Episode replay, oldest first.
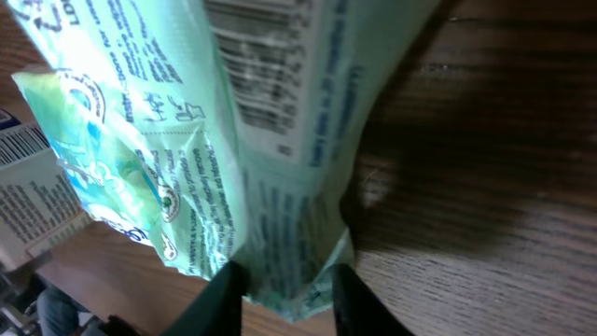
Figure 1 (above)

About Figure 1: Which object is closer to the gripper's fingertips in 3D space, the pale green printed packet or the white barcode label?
The pale green printed packet
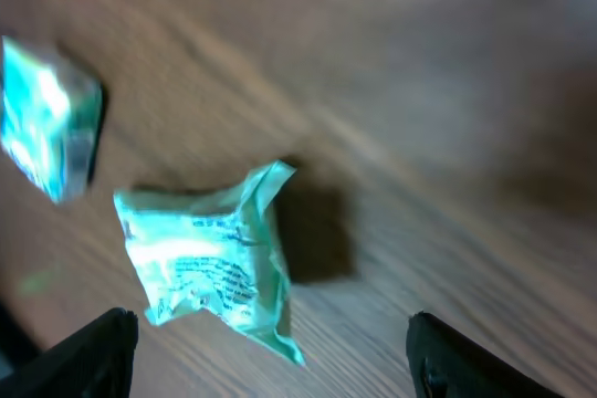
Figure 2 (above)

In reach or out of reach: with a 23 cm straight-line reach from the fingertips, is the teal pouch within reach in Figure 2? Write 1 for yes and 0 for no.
1
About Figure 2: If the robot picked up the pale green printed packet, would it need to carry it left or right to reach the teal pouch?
Left
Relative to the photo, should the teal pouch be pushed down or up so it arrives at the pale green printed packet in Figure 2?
Down
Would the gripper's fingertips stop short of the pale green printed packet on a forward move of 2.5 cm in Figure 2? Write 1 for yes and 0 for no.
1
